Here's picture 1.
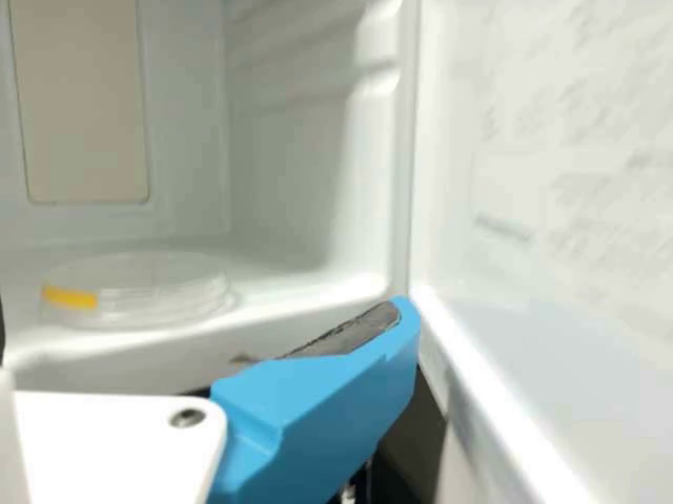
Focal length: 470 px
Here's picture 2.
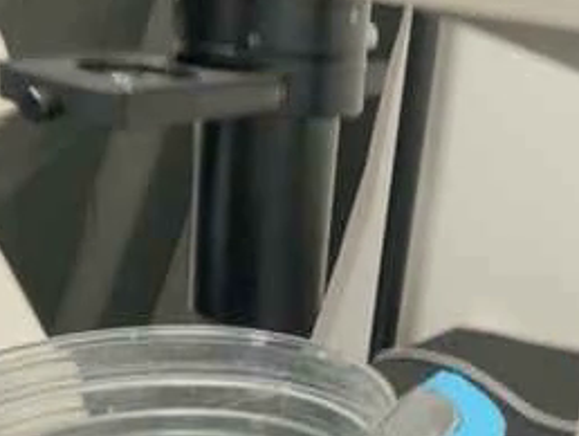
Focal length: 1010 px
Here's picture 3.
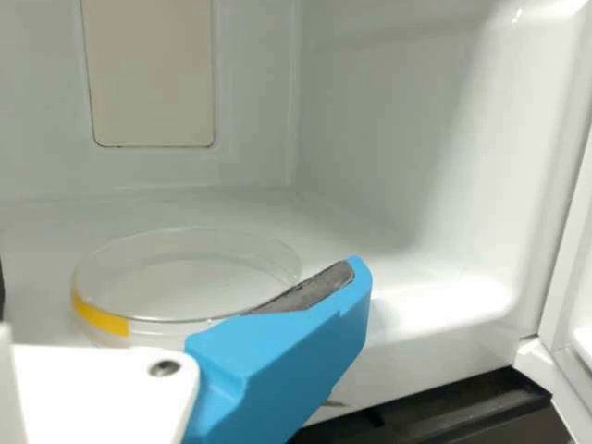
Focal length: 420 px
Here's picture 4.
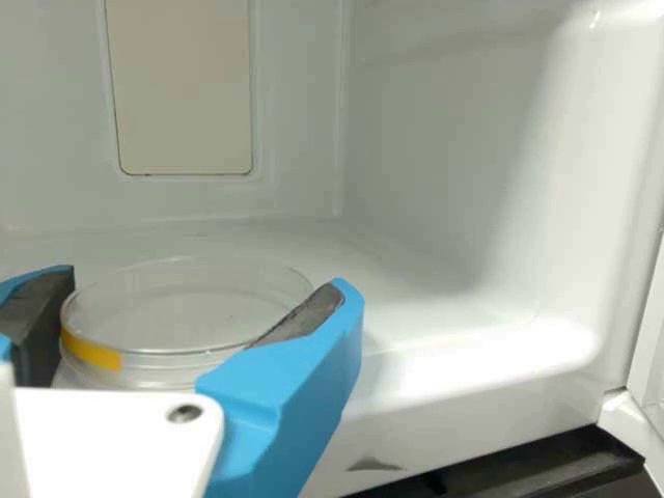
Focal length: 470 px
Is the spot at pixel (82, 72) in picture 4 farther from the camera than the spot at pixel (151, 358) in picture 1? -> Yes
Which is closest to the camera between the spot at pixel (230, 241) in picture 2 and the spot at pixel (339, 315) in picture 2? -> The spot at pixel (230, 241) in picture 2
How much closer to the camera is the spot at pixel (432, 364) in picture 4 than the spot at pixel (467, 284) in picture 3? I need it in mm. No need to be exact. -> 36 mm
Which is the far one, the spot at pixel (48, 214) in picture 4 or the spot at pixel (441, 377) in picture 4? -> The spot at pixel (48, 214) in picture 4
